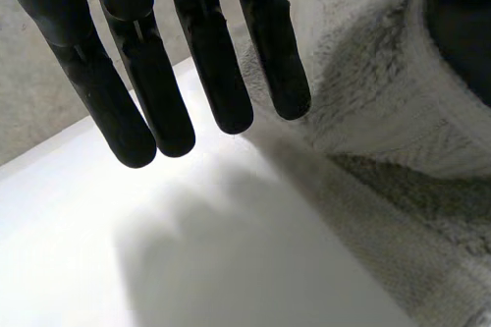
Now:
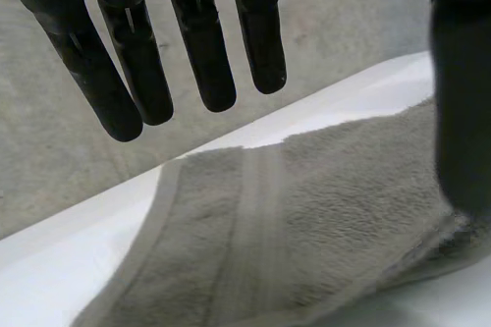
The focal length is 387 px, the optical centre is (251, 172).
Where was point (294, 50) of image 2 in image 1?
out of view
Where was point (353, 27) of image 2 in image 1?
out of view
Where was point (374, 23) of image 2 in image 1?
out of view
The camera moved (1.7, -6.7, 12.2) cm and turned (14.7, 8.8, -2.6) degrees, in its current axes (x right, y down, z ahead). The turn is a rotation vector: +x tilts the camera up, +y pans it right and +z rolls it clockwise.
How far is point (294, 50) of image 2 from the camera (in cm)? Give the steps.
Match in image 1: out of view, so can't triangulate
Depth ≈ 74.7 cm
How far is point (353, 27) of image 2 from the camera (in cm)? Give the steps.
Match in image 1: out of view, so can't triangulate
Depth ≈ 83.2 cm
